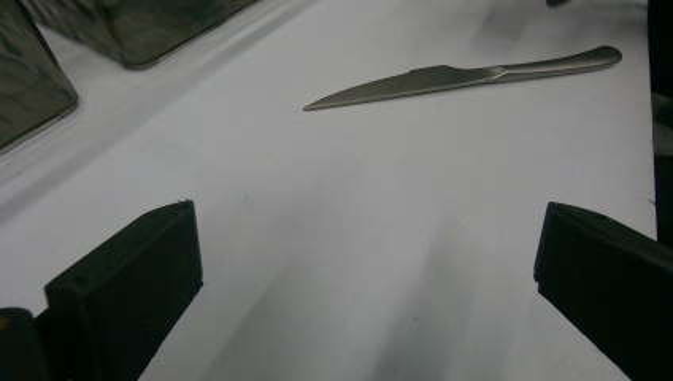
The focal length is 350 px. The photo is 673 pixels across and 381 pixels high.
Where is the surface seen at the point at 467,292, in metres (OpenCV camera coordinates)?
(0.050, 0.039, 0.131)

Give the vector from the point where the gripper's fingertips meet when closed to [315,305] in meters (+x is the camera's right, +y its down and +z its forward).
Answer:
(-0.017, 0.034, 0.009)

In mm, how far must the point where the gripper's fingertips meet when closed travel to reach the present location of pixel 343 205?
36

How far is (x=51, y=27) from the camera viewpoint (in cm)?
19.7

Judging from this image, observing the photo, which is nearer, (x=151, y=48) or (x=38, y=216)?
(x=38, y=216)

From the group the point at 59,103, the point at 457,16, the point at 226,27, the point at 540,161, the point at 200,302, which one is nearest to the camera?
the point at 200,302

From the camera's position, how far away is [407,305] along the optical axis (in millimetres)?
126

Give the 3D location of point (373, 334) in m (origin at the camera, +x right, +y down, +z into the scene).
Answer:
(0.013, 0.050, 0.119)

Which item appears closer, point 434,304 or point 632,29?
point 434,304

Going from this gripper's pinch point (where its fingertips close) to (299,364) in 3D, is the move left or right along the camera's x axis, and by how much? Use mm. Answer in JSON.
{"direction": "left", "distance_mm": 22}

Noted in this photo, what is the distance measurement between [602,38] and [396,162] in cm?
22.5

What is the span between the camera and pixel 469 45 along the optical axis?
240 mm

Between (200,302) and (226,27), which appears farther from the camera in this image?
(226,27)

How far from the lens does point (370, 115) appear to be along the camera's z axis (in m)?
0.185

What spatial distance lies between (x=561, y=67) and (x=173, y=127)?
23.6cm

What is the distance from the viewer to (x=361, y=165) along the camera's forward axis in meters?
0.164

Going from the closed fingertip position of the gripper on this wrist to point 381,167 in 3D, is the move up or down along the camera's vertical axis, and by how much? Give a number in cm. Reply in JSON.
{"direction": "up", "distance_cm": 1.8}

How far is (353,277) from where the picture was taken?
5.15 inches

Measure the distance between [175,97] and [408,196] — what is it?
12.9 centimetres

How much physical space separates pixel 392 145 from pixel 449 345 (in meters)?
0.095

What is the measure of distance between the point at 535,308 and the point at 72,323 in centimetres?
14.3

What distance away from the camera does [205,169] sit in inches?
6.03

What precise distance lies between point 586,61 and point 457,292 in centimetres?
19.7

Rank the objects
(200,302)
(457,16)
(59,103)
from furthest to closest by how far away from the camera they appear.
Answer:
(457,16)
(59,103)
(200,302)

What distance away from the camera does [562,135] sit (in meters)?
0.192

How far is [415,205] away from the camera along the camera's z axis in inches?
6.04

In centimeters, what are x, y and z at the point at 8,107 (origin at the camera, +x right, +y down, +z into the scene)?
(-13.4, -3.4, 14.0)
